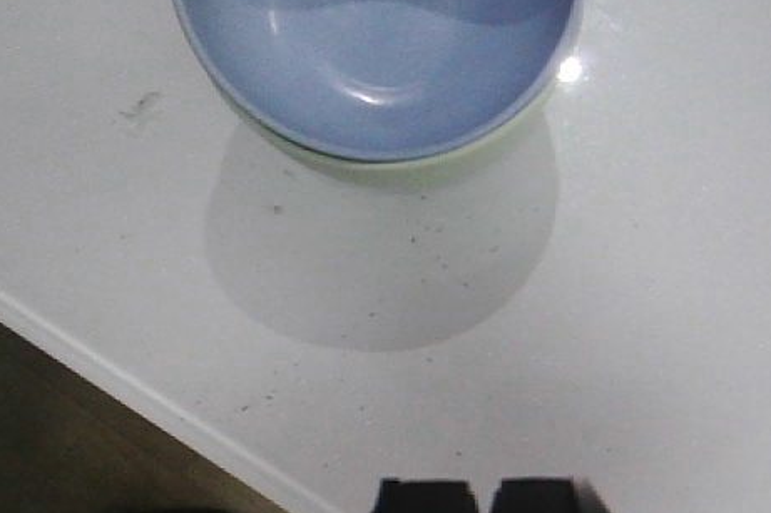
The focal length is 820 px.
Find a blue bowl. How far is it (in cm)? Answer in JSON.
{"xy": [368, 47], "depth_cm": 33.9}
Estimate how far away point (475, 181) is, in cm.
32.9
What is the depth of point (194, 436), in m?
0.30
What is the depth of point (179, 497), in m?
1.01
